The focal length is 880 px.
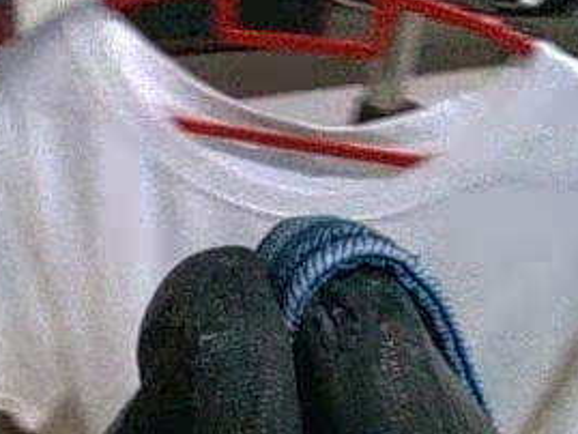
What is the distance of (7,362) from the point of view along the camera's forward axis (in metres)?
0.514

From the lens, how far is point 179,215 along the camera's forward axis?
0.431 meters

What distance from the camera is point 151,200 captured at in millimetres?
432

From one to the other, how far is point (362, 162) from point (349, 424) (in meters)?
0.333

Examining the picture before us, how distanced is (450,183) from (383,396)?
0.327 meters

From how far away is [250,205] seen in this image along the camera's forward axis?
0.418 metres

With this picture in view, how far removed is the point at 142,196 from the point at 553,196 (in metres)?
0.192

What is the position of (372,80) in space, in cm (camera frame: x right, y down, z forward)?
(3.8, -6.3, 41.2)

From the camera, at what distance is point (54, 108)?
0.425m

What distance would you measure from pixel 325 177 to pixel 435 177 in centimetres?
5.0

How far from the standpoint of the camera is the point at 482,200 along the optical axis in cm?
38.9

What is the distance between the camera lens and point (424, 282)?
3.57 inches

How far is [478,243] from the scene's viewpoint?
1.302ft

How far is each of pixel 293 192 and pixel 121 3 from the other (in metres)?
0.118

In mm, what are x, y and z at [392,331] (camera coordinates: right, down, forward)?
(9, 10, 77)

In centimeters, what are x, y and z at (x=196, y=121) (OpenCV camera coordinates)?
(-4.4, -4.4, 40.8)

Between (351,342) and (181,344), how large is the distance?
1.5cm

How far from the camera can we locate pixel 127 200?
0.435 metres
